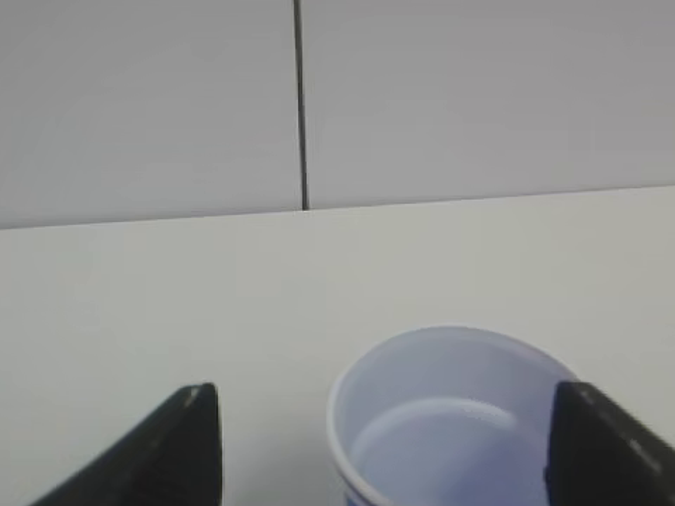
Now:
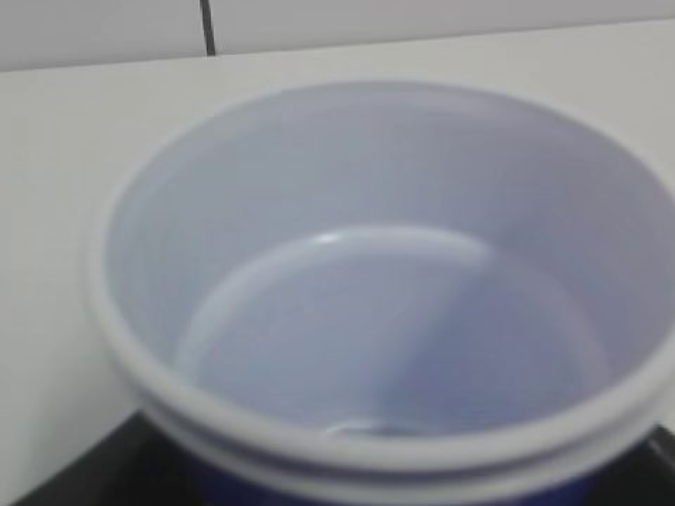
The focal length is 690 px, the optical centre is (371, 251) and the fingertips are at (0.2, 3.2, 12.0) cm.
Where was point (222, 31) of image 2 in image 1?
[315, 192]
